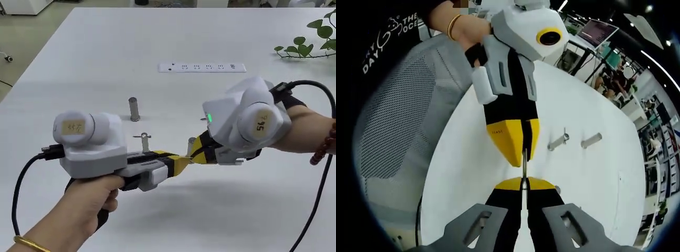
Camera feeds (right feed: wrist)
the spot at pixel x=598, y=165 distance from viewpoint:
26 cm
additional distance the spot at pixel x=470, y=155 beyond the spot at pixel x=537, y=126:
6 cm
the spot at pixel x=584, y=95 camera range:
41 cm
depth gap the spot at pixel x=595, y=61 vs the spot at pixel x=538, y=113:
104 cm
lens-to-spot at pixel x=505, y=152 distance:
10 cm
